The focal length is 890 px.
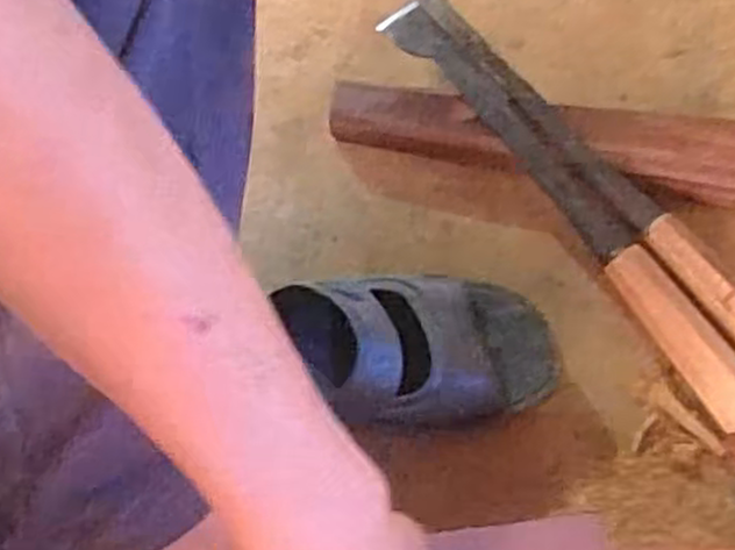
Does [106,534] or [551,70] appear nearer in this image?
[106,534]

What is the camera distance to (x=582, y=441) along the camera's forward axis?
21.97 inches

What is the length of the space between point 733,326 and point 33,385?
422 mm

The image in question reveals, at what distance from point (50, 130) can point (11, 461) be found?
204 mm

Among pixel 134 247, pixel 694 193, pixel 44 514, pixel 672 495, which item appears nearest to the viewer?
pixel 134 247

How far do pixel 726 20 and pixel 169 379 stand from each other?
0.617m

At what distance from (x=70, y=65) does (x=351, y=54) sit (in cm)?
48.5

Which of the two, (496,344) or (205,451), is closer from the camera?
(205,451)

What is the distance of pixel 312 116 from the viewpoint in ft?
2.174

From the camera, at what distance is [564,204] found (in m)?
0.610

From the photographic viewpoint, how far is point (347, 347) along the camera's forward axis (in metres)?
0.521

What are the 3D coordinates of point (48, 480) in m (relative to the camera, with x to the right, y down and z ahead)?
(-0.135, 0.087, 0.377)

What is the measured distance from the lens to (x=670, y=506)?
0.547 m

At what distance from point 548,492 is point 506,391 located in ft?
0.222

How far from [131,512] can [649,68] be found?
1.701 feet

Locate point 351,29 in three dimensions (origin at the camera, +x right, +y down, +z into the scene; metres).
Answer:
(-0.013, -0.197, 0.706)

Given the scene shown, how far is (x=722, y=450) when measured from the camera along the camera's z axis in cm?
56.2

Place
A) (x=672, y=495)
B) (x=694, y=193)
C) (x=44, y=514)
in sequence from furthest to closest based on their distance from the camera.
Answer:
(x=694, y=193) > (x=672, y=495) > (x=44, y=514)

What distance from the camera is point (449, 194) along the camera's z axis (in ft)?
2.115

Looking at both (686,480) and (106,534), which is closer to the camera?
(106,534)

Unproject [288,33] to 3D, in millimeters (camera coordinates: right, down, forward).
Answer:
(-63, -195, 707)

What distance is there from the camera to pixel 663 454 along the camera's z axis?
1.845 ft

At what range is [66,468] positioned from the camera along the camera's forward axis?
0.375 m
